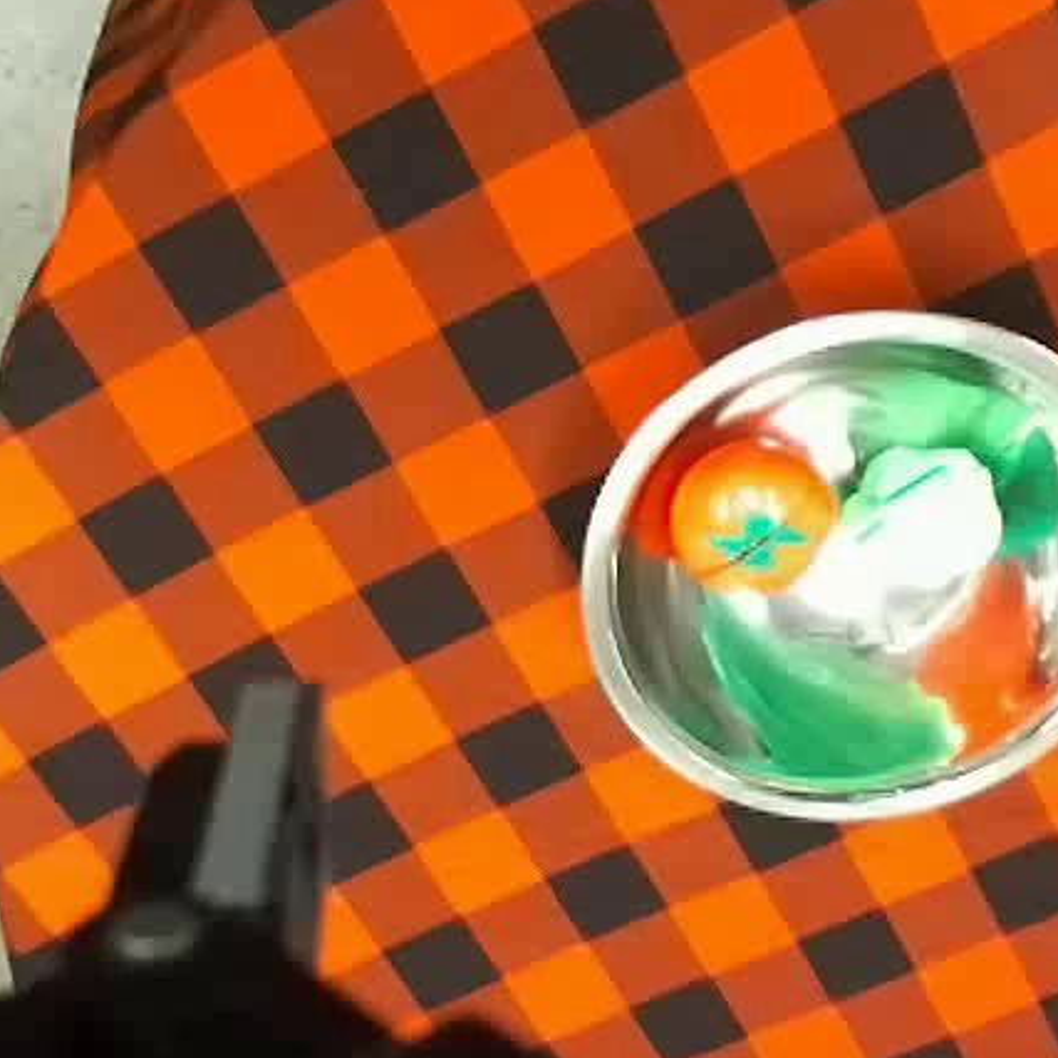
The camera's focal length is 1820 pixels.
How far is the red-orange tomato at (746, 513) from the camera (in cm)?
69.1
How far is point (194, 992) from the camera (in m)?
0.111
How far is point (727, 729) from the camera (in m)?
0.706
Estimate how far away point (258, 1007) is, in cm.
10.9
